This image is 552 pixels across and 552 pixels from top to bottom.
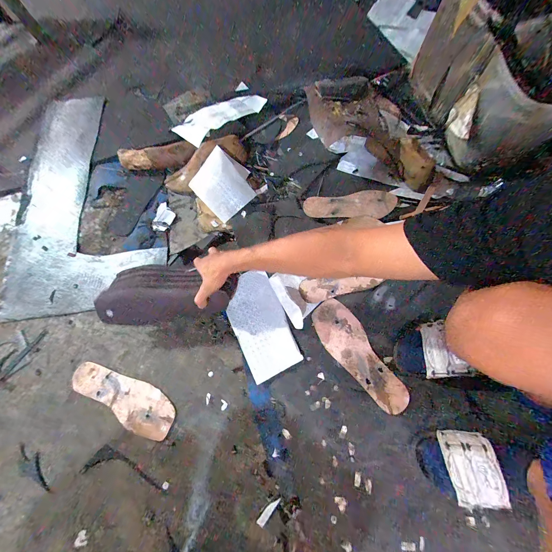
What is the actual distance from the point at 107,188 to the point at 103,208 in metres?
0.07

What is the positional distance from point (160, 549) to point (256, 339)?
1.365ft

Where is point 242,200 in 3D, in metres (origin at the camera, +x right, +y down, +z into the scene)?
(-0.090, -0.201, 0.641)

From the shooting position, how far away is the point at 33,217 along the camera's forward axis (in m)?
0.68

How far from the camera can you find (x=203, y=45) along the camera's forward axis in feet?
2.21

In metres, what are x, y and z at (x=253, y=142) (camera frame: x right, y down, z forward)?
(-0.067, -0.399, 0.719)

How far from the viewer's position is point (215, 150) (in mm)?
623

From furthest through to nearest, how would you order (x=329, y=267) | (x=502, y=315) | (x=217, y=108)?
(x=217, y=108) → (x=329, y=267) → (x=502, y=315)

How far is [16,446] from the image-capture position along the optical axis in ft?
1.66

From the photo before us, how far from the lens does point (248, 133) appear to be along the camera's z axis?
0.72 meters

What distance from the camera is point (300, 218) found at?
62.4cm

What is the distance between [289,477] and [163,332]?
0.41 m

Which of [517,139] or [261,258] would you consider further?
[517,139]

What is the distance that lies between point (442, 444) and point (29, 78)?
137.8 cm

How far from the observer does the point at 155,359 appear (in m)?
0.56

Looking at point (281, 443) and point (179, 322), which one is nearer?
point (281, 443)

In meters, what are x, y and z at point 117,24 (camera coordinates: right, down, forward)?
(-0.439, -0.695, 0.667)

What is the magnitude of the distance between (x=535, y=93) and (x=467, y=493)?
78.4 centimetres

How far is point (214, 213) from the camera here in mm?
642

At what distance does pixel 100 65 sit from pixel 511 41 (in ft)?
3.42

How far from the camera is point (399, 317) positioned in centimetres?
54.2

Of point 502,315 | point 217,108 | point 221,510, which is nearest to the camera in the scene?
point 502,315

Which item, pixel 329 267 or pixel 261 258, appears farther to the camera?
pixel 261 258
